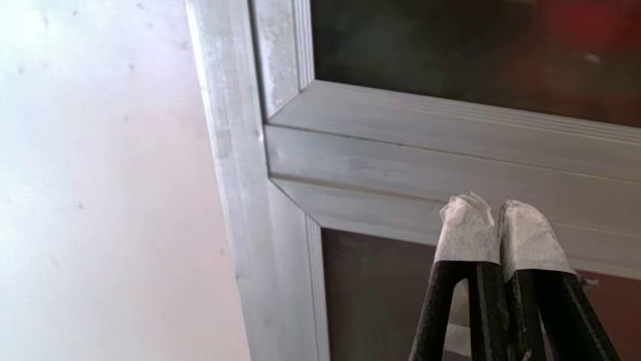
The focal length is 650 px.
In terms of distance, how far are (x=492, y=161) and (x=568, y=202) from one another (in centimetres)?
5.7

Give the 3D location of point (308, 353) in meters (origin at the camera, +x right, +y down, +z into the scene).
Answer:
(-0.010, 0.155, 0.581)

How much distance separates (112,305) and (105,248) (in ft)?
0.392

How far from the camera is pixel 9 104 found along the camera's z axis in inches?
32.09

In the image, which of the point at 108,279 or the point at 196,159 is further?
the point at 108,279

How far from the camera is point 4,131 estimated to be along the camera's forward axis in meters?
0.847

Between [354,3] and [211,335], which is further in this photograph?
[211,335]

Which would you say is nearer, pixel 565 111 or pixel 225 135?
pixel 565 111

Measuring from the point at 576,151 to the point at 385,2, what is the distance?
146mm

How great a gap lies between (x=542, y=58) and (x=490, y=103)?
0.138 feet

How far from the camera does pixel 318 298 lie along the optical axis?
1.763 feet

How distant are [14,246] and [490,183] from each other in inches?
30.79

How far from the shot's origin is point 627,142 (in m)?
0.373

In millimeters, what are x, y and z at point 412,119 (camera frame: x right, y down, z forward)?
(59, -38, 414)

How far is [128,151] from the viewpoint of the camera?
2.589 ft

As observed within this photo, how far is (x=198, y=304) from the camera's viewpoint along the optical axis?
2.971ft

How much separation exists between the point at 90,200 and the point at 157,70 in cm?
24.5

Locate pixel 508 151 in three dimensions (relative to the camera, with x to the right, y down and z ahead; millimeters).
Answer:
(119, -19, 402)

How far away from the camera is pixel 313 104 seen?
43.4 centimetres

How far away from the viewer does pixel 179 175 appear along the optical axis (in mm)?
780

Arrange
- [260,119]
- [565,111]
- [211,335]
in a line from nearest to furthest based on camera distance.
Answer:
1. [565,111]
2. [260,119]
3. [211,335]

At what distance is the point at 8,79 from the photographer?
79.2cm

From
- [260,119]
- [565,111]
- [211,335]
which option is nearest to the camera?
[565,111]
